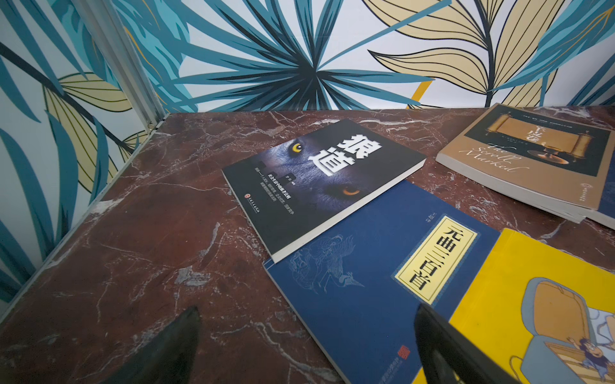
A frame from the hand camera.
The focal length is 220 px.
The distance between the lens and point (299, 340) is 16.1 centimeters.
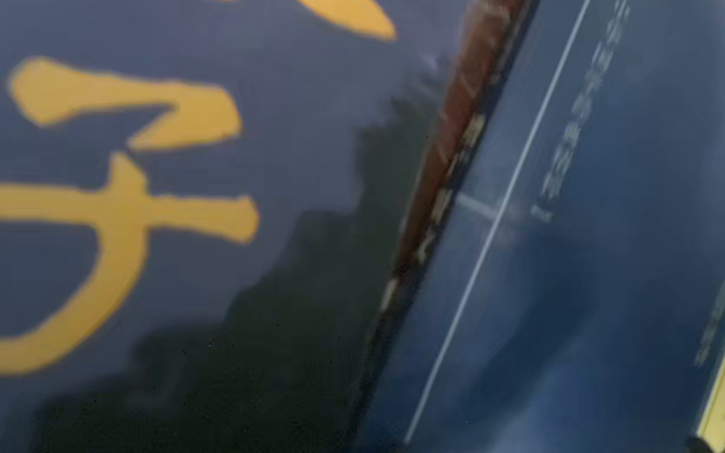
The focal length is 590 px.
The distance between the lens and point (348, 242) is 8.8 centimeters.
